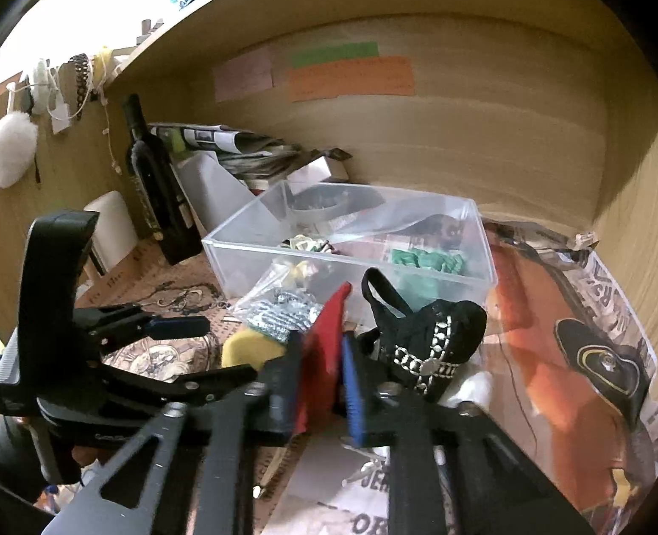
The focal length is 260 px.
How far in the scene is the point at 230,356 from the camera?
0.565ft

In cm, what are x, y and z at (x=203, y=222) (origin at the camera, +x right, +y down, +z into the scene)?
(-19.0, -7.0, 36.4)

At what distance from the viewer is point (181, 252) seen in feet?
1.197

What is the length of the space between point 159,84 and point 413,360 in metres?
0.615

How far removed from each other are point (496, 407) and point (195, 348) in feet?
0.856

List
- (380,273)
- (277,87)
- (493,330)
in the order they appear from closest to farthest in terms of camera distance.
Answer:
(380,273) < (493,330) < (277,87)

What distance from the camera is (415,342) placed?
0.097 metres

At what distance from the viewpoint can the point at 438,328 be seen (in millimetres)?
95

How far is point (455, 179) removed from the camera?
345 millimetres

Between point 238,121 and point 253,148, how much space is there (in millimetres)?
134

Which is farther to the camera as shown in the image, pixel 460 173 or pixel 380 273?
pixel 460 173

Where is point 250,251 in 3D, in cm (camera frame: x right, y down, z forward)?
(-6.7, -1.4, 21.7)

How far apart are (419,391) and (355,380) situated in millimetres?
32

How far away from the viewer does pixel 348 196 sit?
329 mm

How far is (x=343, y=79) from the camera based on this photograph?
0.325 m

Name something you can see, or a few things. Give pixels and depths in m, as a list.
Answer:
- dark wine bottle (156, 185): 0.309 m
- green scrunchie (427, 261): 0.253 m
- black studded pouch (432, 334): 0.095 m
- red felt pouch (326, 338): 0.122 m

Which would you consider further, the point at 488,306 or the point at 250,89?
the point at 250,89

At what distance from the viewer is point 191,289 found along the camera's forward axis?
0.296 meters
